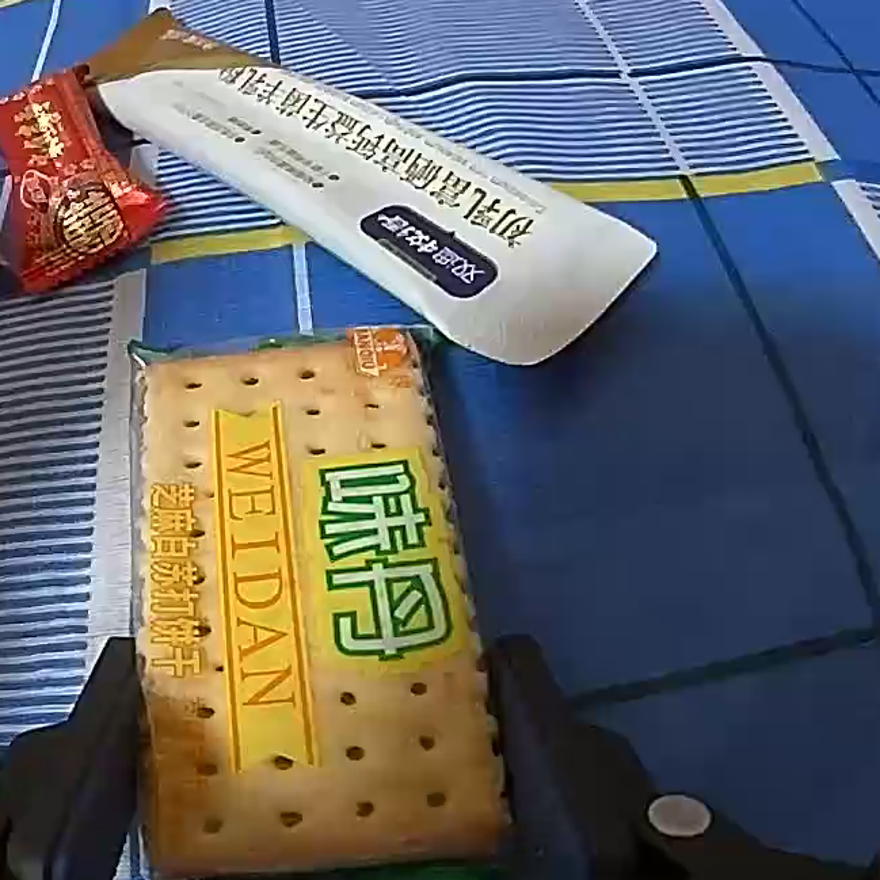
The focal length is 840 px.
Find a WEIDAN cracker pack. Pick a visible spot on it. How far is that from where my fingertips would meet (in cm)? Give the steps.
Where the fingertips would meet: at (327, 663), depth ≈ 12.9 cm
WEIDAN cracker pack: at (316, 614), depth ≈ 11.2 cm
Ahead = object depth - fingertip depth = 11.2 - 12.9 = -1.7 cm
Right of the fingertips ≈ -0.2 cm
Down from the fingertips ≈ -1.2 cm
Straight-line distance = √(ahead² + right² + down²) = √((-1.7)² + (-0.2)² + (-1.2)²) = 2.1 cm
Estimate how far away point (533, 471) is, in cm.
14.2
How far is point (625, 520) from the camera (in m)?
0.134
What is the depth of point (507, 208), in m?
0.165
